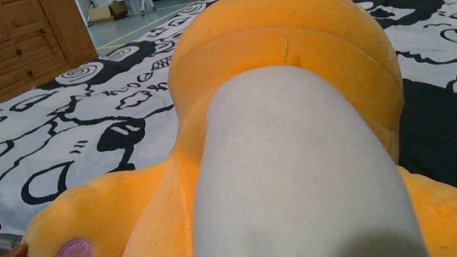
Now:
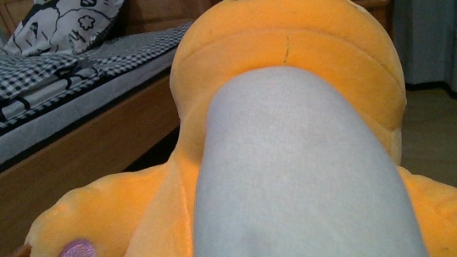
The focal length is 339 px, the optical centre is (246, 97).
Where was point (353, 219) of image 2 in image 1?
on the gripper
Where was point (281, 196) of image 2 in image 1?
moved
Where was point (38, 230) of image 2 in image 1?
on the gripper
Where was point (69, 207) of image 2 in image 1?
on the gripper
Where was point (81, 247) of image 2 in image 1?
moved
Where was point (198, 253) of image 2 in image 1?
on the gripper
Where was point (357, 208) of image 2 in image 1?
on the gripper
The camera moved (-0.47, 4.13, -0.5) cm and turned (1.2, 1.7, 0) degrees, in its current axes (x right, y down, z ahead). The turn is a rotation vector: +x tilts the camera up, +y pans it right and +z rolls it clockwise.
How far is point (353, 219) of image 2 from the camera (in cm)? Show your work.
Match in image 1: it moves with the camera, so can't triangulate
Depth ~ 7.8 cm
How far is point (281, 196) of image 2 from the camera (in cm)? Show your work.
Match in image 1: it moved, so can't triangulate
Depth ~ 8.2 cm
